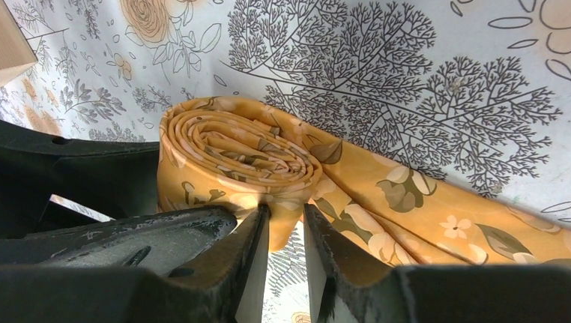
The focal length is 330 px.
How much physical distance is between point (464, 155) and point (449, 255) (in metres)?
0.04

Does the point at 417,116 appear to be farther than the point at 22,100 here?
No

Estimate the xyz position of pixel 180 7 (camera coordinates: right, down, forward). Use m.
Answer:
(-0.051, -0.075, 0.159)

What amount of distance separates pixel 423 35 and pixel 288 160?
7.1 centimetres

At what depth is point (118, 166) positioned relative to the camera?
16.8 cm

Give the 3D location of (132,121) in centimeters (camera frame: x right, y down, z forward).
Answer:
(-11.2, -3.0, 23.8)

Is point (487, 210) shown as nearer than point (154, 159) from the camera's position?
Yes

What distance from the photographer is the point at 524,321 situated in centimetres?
2.9

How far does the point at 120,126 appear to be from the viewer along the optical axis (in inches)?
9.92

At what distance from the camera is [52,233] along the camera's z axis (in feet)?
0.40

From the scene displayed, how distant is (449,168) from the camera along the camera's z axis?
0.12m

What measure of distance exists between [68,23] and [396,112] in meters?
0.23

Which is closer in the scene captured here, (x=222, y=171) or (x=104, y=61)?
(x=222, y=171)

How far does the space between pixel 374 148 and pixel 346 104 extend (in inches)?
0.85

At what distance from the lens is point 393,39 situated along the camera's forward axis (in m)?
0.11

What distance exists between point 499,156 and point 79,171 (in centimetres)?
18.6

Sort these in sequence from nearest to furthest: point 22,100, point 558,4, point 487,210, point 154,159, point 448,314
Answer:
point 448,314, point 558,4, point 487,210, point 154,159, point 22,100

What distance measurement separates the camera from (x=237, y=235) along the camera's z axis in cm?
10.4

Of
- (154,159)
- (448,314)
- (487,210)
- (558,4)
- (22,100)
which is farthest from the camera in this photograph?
(22,100)

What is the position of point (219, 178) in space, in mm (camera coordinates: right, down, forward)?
(-26, 7, 127)

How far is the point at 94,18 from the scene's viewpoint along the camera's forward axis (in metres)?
0.20

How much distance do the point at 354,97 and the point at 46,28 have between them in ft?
0.81

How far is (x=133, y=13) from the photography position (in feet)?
0.59
